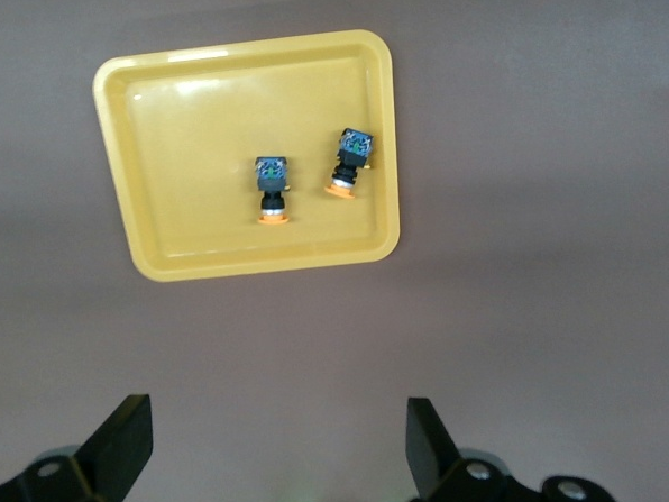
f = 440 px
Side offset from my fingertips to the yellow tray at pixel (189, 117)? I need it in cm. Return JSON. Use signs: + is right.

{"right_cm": -13.4}

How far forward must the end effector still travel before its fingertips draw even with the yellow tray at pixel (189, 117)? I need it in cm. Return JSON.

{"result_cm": 38.1}

